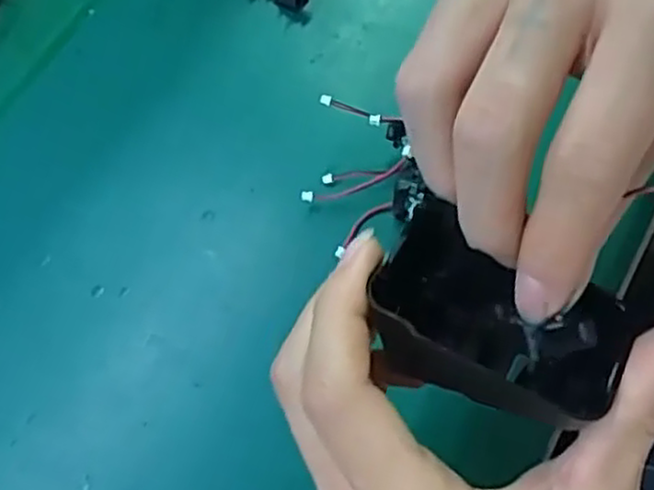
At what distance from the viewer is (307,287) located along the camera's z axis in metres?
0.332

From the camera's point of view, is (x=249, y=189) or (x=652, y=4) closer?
(x=652, y=4)

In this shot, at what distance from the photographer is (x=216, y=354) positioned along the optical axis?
32.6cm

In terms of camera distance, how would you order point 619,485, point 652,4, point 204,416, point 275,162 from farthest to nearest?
point 275,162
point 204,416
point 619,485
point 652,4

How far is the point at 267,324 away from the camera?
0.328 m

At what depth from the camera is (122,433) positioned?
319mm

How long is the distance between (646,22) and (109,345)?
0.856 feet

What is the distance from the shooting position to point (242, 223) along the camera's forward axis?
344 millimetres

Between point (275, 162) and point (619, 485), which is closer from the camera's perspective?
point (619, 485)

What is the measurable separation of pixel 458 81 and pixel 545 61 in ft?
0.074

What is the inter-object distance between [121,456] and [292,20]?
22.2cm

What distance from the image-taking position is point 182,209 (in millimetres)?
348

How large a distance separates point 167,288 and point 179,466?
0.250ft

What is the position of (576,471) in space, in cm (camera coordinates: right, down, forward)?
(6.6, 6.0, 19.4)

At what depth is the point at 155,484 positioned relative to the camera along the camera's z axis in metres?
0.313

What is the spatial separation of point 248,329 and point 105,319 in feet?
0.210

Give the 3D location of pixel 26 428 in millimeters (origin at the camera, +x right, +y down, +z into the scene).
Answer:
(-125, 76, 324)

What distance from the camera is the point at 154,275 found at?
34.0cm

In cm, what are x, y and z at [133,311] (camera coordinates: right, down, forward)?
(-8.5, 2.9, 33.5)

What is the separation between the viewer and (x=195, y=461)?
314 millimetres

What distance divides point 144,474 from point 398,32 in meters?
0.236

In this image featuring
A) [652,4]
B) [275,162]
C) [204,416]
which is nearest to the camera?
[652,4]
